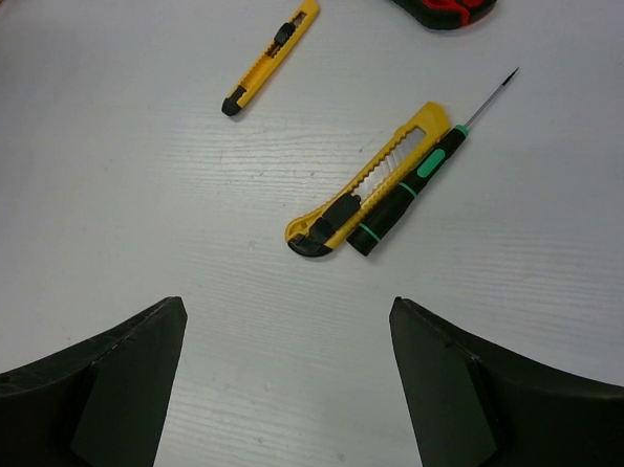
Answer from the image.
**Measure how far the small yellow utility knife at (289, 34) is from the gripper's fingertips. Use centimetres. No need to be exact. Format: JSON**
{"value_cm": 22}

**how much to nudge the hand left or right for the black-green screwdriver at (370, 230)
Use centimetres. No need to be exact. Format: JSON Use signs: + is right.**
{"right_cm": 5}

